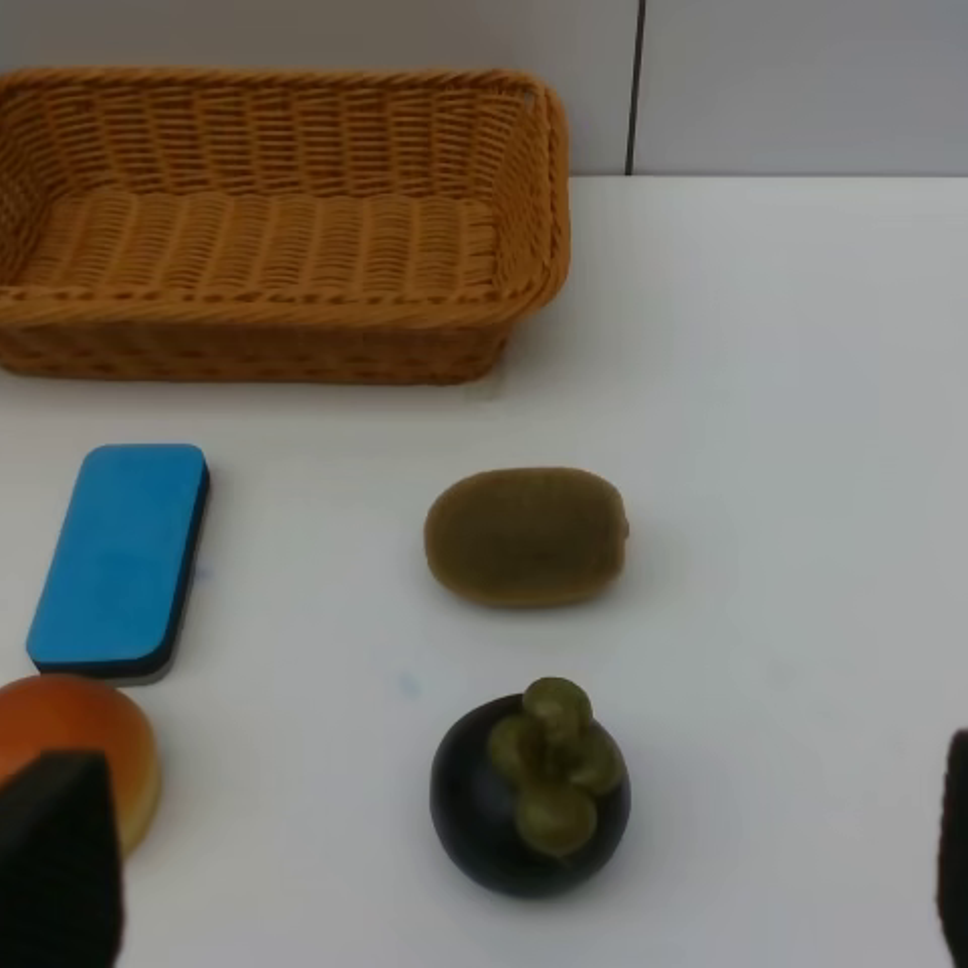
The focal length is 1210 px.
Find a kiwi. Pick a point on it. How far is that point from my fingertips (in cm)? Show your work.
Where the fingertips would meet: pixel (536, 804), depth ~ 12.0 cm
Kiwi: pixel (525, 535), depth ~ 45.3 cm
Forward = object depth - fingertip depth = 45.3 - 12.0 = 33.3 cm
Right of the fingertips ~ 0.9 cm
Down from the fingertips ~ -1.5 cm
Distance = sqrt(forward**2 + right**2 + down**2) = sqrt(33.3**2 + 0.9**2 + (-1.5)**2) = 33.3 cm
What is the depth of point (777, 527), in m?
0.502
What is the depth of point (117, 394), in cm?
56.4
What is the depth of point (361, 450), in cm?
53.7
